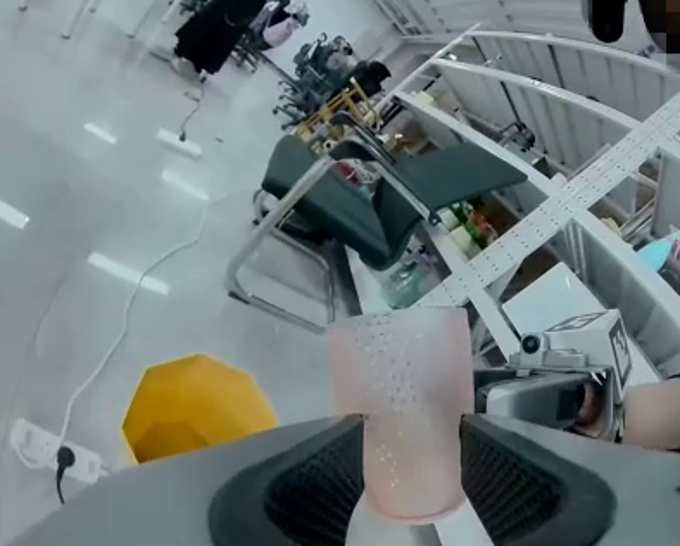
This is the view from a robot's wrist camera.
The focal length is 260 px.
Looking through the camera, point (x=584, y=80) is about 0.9 metres away.
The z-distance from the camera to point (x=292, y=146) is 1.0 metres.
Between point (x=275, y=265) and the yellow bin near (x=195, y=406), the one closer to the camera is the yellow bin near (x=195, y=406).
